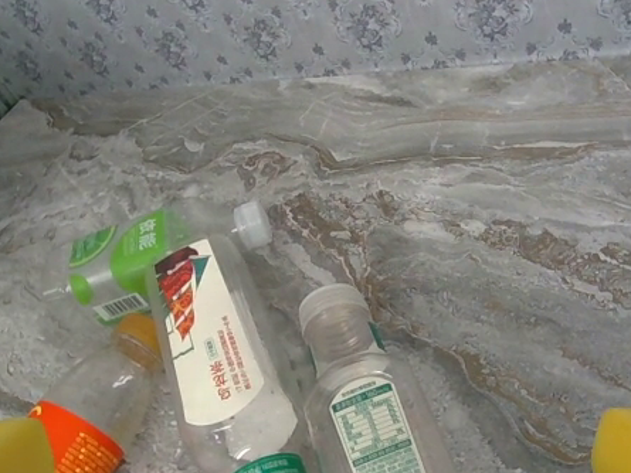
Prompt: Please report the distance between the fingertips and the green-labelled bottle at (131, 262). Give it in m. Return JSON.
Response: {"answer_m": 0.303}

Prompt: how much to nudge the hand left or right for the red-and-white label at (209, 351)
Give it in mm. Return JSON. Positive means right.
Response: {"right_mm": -56}

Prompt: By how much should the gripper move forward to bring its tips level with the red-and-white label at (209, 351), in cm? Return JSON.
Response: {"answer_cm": 16.4}

